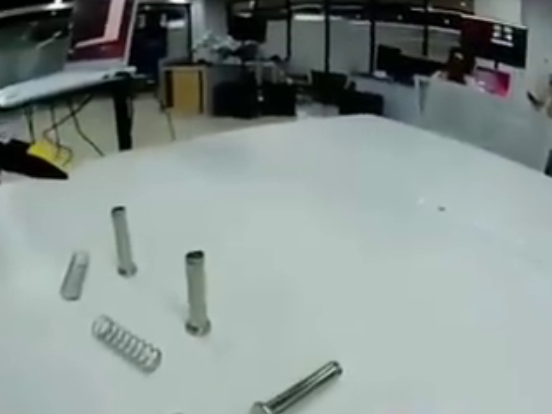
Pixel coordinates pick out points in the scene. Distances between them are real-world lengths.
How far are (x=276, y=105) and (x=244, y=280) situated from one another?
16.884ft

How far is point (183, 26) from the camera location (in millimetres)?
5082

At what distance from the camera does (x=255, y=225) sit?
38.8 centimetres

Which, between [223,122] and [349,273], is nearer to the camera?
[349,273]

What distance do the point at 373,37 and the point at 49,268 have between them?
512.3cm

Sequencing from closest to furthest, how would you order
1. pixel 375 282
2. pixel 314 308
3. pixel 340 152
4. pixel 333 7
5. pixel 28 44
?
1. pixel 314 308
2. pixel 375 282
3. pixel 340 152
4. pixel 28 44
5. pixel 333 7

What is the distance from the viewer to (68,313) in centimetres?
23.1

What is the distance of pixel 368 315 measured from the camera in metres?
0.261

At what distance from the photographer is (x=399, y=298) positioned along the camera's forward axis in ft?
0.934

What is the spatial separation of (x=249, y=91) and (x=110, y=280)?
5107mm

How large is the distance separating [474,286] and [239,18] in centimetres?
576.5

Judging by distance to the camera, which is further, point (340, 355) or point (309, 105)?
point (309, 105)

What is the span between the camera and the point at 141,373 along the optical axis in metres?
0.191

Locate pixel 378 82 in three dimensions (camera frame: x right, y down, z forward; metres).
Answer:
(1.348, -1.579, 4.379)

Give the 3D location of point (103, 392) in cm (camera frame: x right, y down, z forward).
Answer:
(-9.5, 10.5, 17.2)

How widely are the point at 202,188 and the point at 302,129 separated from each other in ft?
1.528

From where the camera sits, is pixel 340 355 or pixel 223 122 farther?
pixel 223 122

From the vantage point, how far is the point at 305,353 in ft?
0.724

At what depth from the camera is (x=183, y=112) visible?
193.17 inches

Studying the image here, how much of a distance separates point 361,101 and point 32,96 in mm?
4492

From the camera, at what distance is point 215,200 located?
0.442 m

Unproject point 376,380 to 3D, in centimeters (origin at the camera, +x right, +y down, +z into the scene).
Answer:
(6.7, 10.1, 20.3)

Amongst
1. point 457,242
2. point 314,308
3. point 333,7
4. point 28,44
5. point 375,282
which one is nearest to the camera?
point 314,308
